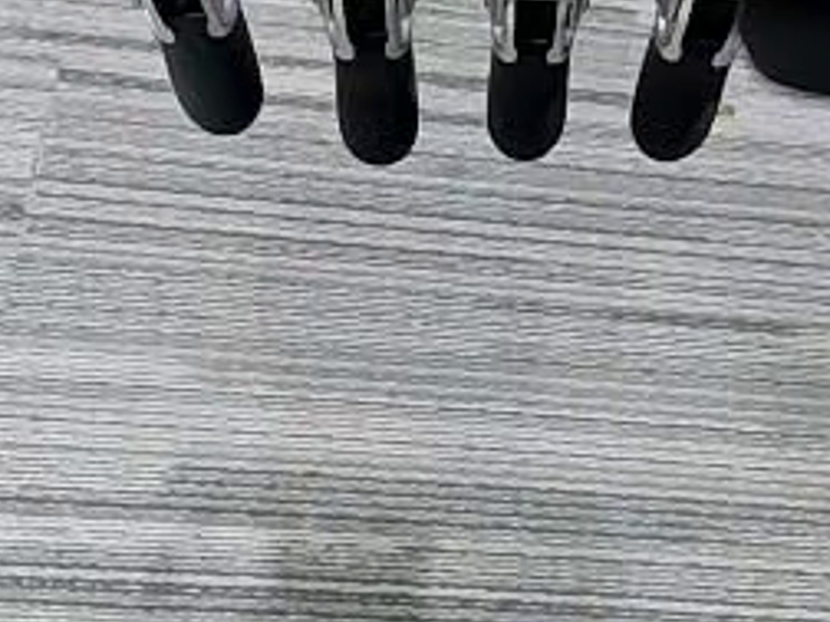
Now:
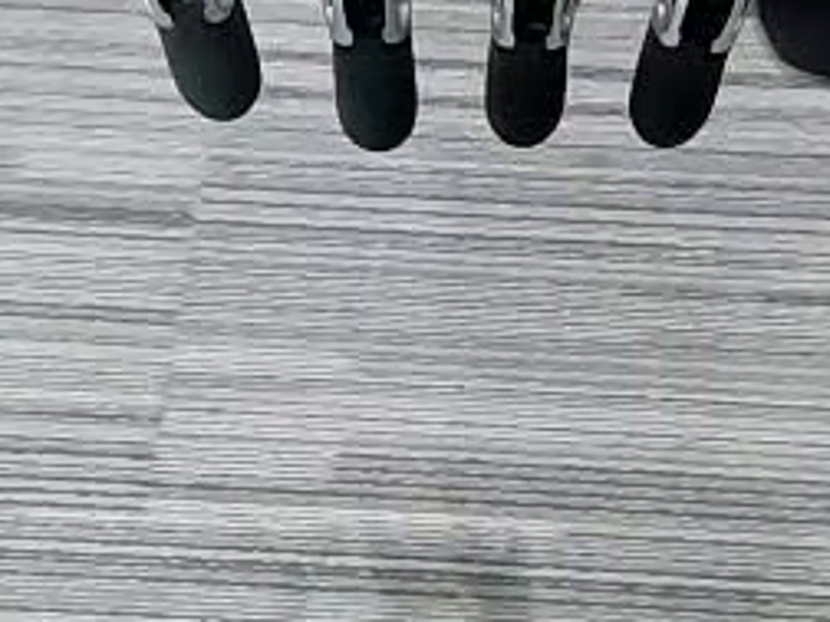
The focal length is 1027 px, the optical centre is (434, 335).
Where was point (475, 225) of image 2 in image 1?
[327, 231]
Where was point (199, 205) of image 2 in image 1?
[31, 198]
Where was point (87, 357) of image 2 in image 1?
out of view
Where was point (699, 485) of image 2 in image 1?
[539, 500]
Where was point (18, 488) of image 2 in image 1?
out of view
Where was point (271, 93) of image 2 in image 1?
[115, 83]
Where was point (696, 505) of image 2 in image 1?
[535, 519]
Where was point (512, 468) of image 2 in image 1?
[352, 482]
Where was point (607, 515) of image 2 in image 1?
[446, 529]
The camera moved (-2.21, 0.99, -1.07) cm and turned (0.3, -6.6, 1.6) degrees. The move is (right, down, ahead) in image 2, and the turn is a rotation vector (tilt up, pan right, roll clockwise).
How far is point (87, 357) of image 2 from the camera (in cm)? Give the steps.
Same point in image 1: out of view, so can't triangulate
Estimated depth ≈ 62.1 cm
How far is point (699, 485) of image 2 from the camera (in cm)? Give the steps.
Same point in image 1: (539, 500)
Lens distortion: small
With the camera's turn undone = (539, 500) rotated by (-0.3, 6.6, -1.6) degrees = (665, 504)
Disparity in x = 665 - 699 = -34 px
Pixels from centre = 665 - 434 = 231 px
Depth = (focal length · move right - pixels from centre · move ahead) / disparity = (1027 · (-2.21) - 231 · (-1.07)) / (-34) = (-2269.67 - (-247.17)) / (-34) = -2022.5 / (-34) = 59.5 cm
